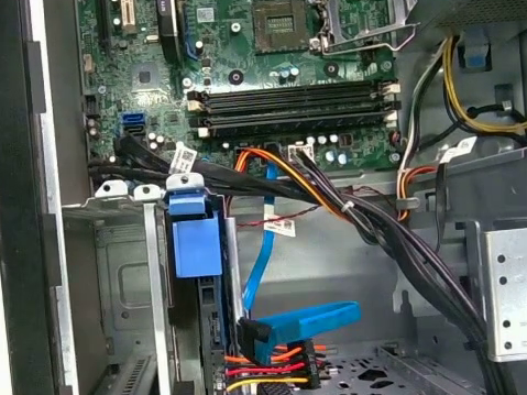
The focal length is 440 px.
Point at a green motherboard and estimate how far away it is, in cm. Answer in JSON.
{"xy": [252, 20], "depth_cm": 34.1}
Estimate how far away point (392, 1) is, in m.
0.330
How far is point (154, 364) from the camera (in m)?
0.326
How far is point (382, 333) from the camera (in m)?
0.358
